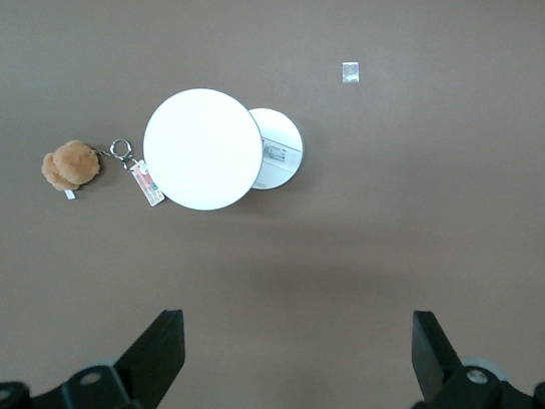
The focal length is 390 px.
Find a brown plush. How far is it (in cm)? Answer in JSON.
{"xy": [72, 165], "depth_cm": 55.7}
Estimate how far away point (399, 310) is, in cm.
61.4
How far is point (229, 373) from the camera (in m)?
0.626
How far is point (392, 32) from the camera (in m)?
0.577
